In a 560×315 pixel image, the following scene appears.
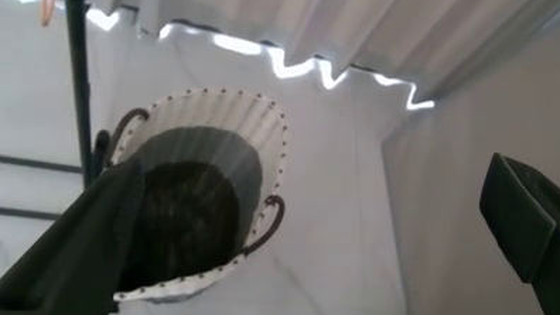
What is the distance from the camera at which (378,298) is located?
137.6cm

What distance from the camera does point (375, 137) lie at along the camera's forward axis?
166.6 cm

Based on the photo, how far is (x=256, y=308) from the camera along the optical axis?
4.077ft

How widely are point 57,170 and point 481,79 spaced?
1225 millimetres

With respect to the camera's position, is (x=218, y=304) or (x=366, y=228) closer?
(x=218, y=304)

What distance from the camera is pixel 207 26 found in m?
1.590

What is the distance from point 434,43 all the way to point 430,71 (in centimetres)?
13.7

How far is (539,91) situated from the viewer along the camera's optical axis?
1.156m

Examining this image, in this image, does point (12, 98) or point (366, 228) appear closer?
point (12, 98)

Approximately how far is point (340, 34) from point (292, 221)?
66.0cm

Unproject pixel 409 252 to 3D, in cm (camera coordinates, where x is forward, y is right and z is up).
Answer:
(143.6, 41.0, -30.2)

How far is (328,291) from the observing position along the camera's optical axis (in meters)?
1.334

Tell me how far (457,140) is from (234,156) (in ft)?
2.228

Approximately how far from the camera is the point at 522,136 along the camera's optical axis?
1.167 m

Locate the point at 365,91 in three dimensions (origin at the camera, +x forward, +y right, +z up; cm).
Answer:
(174.0, 32.1, 24.9)

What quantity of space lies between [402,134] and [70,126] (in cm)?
106.6

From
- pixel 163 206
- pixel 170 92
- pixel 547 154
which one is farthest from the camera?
pixel 170 92

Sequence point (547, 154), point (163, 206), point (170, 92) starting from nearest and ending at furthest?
point (547, 154), point (163, 206), point (170, 92)

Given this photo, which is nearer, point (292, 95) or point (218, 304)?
point (218, 304)

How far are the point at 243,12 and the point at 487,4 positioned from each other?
0.778 meters

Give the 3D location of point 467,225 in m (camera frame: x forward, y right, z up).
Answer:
(1.264, 0.523, -0.191)

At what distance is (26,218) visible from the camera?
115.0 cm

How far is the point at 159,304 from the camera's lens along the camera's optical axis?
116.1cm
